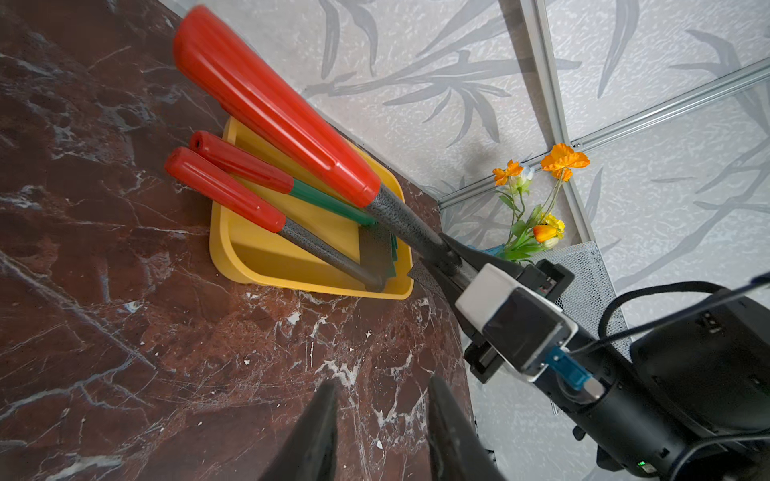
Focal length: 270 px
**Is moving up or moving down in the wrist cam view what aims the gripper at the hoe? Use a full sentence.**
As shown by the wrist cam, the gripper reaches the hoe in aim by moving up.

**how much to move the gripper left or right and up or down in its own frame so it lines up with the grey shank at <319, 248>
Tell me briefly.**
Go 8.3 centimeters left and 8.1 centimeters down.

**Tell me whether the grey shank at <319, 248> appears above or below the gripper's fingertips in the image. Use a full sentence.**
In the image, the grey shank at <319, 248> is above the gripper's fingertips.

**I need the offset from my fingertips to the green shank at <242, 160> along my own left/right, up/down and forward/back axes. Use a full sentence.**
The hand-frame displacement from the fingertips to the green shank at <242, 160> is 14.0 centimeters left, 3.2 centimeters up and 21.0 centimeters forward.

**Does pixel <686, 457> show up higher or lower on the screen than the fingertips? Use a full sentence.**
In the photo, pixel <686, 457> appears lower than the fingertips.

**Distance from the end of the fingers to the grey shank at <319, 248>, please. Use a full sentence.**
From the end effector fingertips to the grey shank at <319, 248> it is 27.2 centimeters.

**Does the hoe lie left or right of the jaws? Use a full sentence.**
To center on the hoe, the arm must translate left.

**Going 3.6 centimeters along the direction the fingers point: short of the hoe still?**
yes

